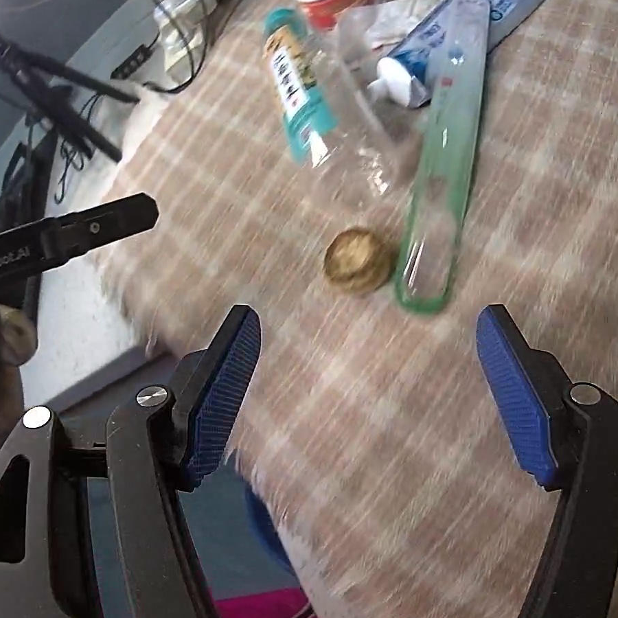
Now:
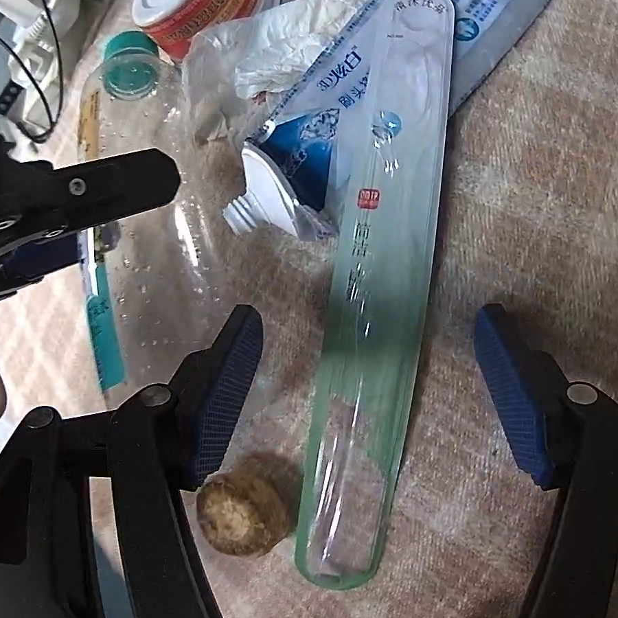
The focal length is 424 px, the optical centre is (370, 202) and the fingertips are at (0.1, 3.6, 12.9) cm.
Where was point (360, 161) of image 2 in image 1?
[442, 68]
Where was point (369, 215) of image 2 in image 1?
[447, 88]
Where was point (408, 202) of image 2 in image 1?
[467, 84]
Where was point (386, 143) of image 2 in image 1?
[455, 60]
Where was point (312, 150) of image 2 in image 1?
[416, 64]
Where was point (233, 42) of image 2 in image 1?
[365, 18]
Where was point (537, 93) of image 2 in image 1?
[532, 42]
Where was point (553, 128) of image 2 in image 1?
[541, 57]
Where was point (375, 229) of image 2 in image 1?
[450, 96]
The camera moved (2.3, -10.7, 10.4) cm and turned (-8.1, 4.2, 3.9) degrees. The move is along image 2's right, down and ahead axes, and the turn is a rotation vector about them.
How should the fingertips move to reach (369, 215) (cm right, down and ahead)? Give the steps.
Match in image 1: (447, 88)
Lens distortion: small
Without the rotation = (447, 88) rotated by (8.1, -4.2, -3.9) degrees = (408, 18)
Shift in y = 18 − 215 = -197 px
Pixels from centre = 18 − 202 = -184 px
Depth = (focal length × move down − pixels from centre × move ahead) / shift = (424 × (-10.7) − (-184) × 10.4) / (-197) = (-4536.8 − (-1913.6)) / (-197) = -2623.2 / (-197) = 13.3 cm
Right of the camera = (x − centre x) × depth / focal length = (369 − 370) × 13.3 / 424 = 0.0 cm
Down from the camera = (y − centre y) × depth / focal length = (215 − 202) × 13.3 / 424 = 0.4 cm
From the fingertips = (right, down, depth) − fingertips = (0.0, 0.4, 13.3) − (0.1, 3.6, 12.9) = (-0.1, -3.2, 0.4) cm
Would closing now pinch that exact spot? no
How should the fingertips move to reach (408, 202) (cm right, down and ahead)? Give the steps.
Match in image 1: (467, 84)
Lens distortion: small
Without the rotation = (467, 84) rotated by (8.1, -4.2, -3.9) degrees = (428, 13)
Shift in y = 13 − 202 = -189 px
Pixels from centre = 13 − 202 = -189 px
Depth = (focal length × move down − pixels from centre × move ahead) / shift = (424 × (-10.7) − (-189) × 10.4) / (-189) = (-4536.8 − (-1965.6)) / (-189) = -2571.2 / (-189) = 13.6 cm
Right of the camera = (x − centre x) × depth / focal length = (408 − 370) × 13.6 / 424 = 1.2 cm
Down from the camera = (y − centre y) × depth / focal length = (202 − 202) × 13.6 / 424 = 0.0 cm
From the fingertips = (right, down, depth) − fingertips = (1.2, 0.0, 13.6) − (0.1, 3.6, 12.9) = (1.1, -3.6, 0.7) cm
Would closing now pinch that exact spot? no
